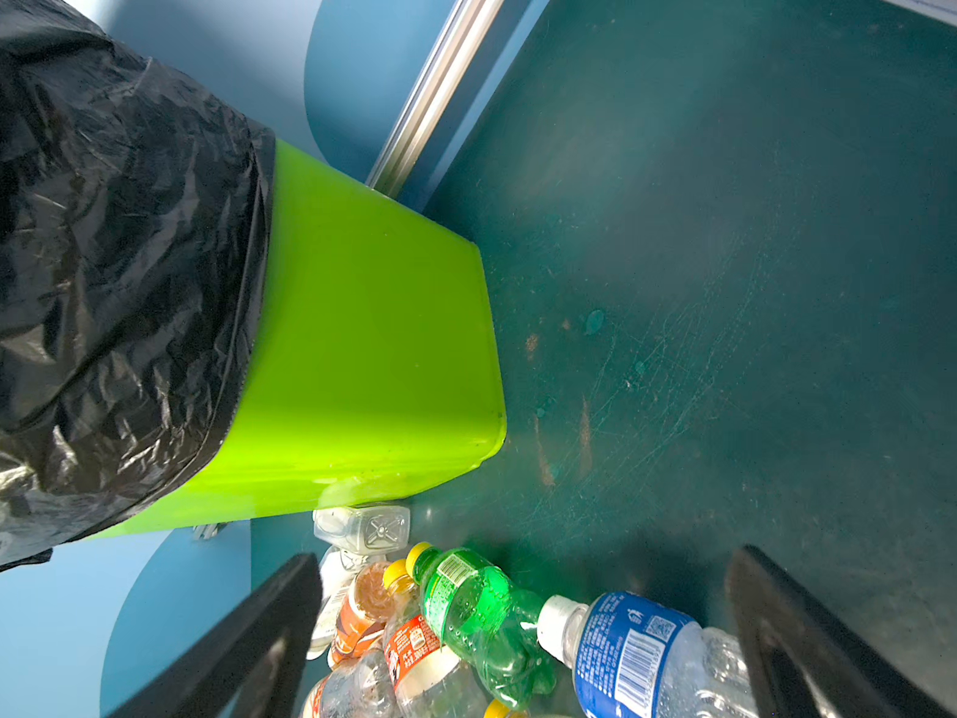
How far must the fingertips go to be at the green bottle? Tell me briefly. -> Close to 23.9 centimeters.
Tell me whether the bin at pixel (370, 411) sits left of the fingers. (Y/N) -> Y.
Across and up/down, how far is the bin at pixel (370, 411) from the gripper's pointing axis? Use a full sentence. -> It's 9.9 centimeters to the left and 9.1 centimeters down in the gripper's frame.
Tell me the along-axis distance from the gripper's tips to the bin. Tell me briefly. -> 18.3 centimeters ahead.
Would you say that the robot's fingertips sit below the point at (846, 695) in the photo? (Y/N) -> N.
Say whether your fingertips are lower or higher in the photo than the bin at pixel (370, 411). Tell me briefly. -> The fingertips are lower in the photo.
